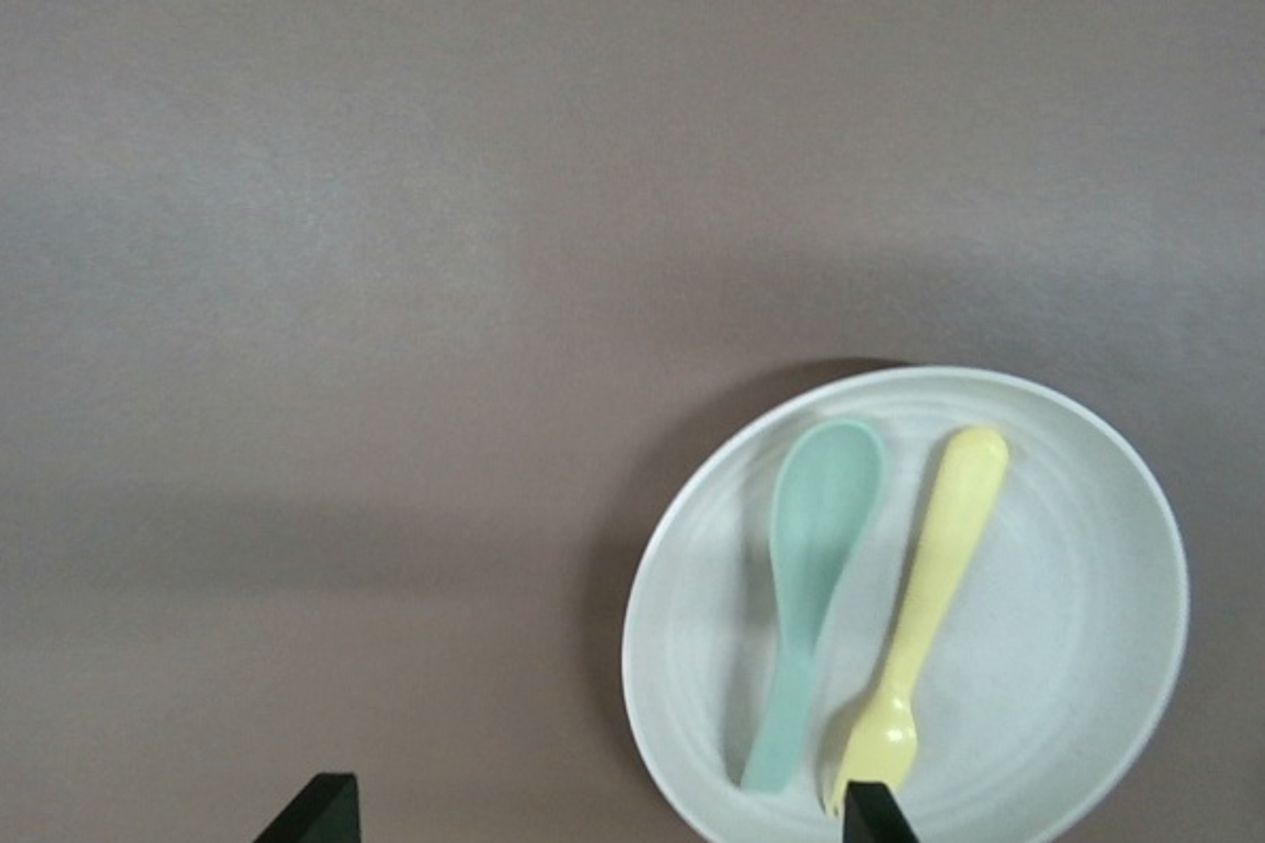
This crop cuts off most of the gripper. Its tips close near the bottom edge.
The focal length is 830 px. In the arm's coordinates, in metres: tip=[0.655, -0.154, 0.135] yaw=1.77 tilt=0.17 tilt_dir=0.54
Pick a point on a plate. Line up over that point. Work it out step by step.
Plate: pixel (1051, 674)
Where the gripper would land: (602, 591)
Offset right in the image ≈ 0.172 m
Offset up in the image ≈ -0.040 m
Image right, in the arm's axes = (cos(yaw), sin(yaw)) = (cos(1.77), sin(1.77)) = (-0.198, 0.980)
Image up, in the arm's axes = (-sin(yaw), cos(yaw)) = (-0.980, -0.198)
Move = offset right · image right + offset up · image up = 0.172 · (-0.198, 0.980) + (-0.040) · (-0.980, -0.198) = (0.005, 0.176) m
New position = tip + move = (0.655, -0.154) + (0.005, 0.176) = (0.660, 0.022) m
Distance to move = √(0.005² + 0.176²) = 0.176 m
Lined up already (within 0.02 m)? 0.176 ≥ 0.02, so no
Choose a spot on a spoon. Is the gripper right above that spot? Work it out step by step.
Spoon: pixel (828, 485)
Where the gripper would land: (602, 591)
Offset right in the image ≈ 0.077 m
Offset up in the image ≈ 0.042 m
Image right, in the arm's axes = (cos(yaw), sin(yaw)) = (cos(1.77), sin(1.77)) = (-0.198, 0.980)
Image up, in the arm's axes = (-sin(yaw), cos(yaw)) = (-0.980, -0.198)
Move = offset right · image right + offset up · image up = 0.077 · (-0.198, 0.980) + 0.042 · (-0.980, -0.198) = (-0.056, 0.067) m
New position = tip + move = (0.655, -0.154) + (-0.056, 0.067) = (0.599, -0.087) m
Distance to move = √((-0.056)² + 0.067²) = 0.087 m
Lined up (within 0.02 m)? 0.087 ≥ 0.02, so no
